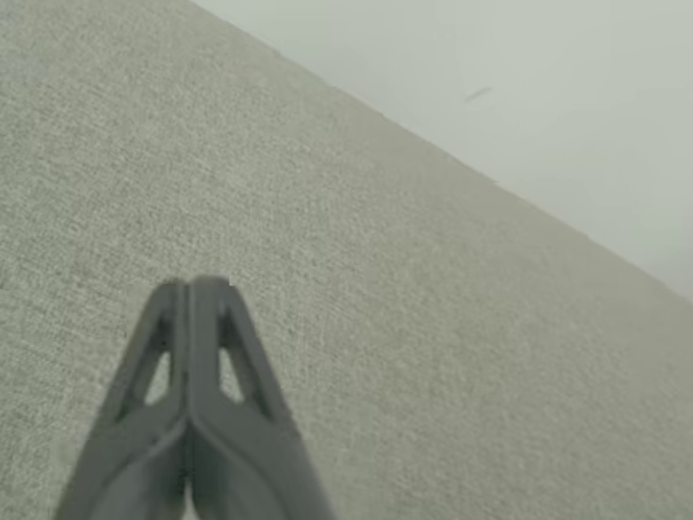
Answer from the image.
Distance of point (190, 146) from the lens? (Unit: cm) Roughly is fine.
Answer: 29 centimeters
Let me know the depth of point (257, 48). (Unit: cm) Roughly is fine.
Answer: 42 centimeters
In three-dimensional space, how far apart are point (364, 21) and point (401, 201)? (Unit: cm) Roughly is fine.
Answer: 30 centimeters
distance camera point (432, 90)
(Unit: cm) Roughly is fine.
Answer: 67 centimeters
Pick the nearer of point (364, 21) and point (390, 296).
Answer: point (390, 296)
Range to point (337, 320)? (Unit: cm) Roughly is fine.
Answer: 27 centimeters
